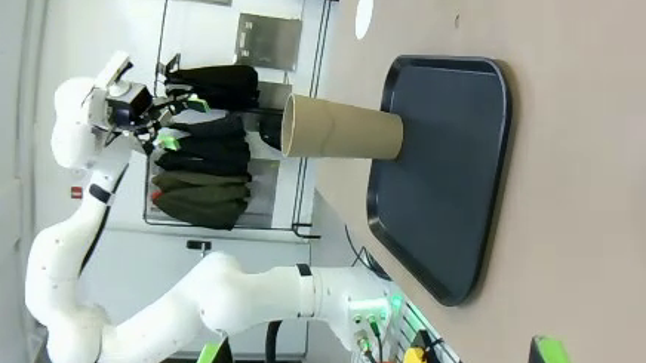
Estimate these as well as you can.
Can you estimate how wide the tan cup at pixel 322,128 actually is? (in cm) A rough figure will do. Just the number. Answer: 7
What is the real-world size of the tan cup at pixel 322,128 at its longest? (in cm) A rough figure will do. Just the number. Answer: 17
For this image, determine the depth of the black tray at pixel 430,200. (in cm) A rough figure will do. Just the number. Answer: 65
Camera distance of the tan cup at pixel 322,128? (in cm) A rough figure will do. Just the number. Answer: 68
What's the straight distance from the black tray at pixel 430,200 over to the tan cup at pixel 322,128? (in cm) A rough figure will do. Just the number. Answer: 17
